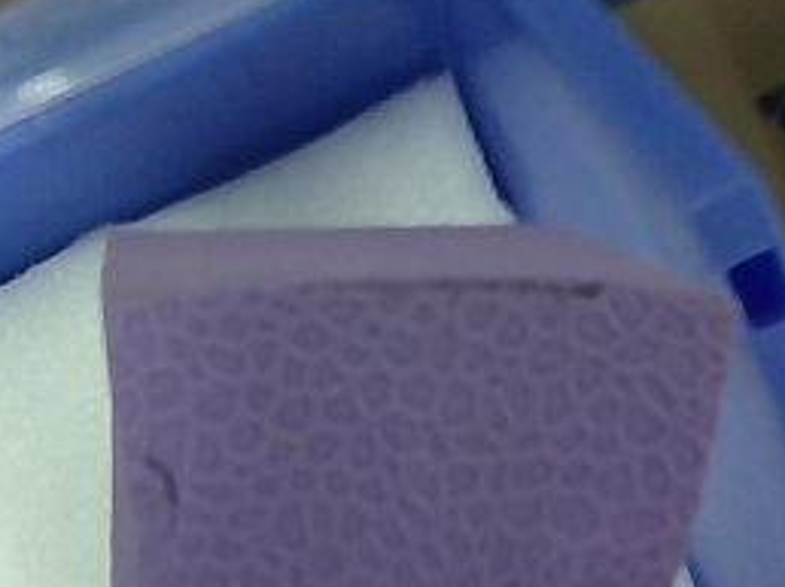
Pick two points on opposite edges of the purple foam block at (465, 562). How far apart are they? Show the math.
Physical size ≈ 5.6 cm
Edge pixels: (118, 568), (680, 559)
Size in the image = sqrt((680 - 118)^2 + (568 - 559)^2) = 562 px
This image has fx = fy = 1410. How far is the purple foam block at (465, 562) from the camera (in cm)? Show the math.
Distance from the camera = focal length * physical size / size in the image = 1410 * 5.6 / 562 = 14.0 cm
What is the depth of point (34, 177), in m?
0.29
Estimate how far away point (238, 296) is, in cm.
13.2
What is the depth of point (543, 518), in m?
0.14
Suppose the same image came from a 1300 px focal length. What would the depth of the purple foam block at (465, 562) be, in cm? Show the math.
Distance from the camera = focal length * physical size / size in the image = 1300 * 5.6 / 562 = 13.0 cm
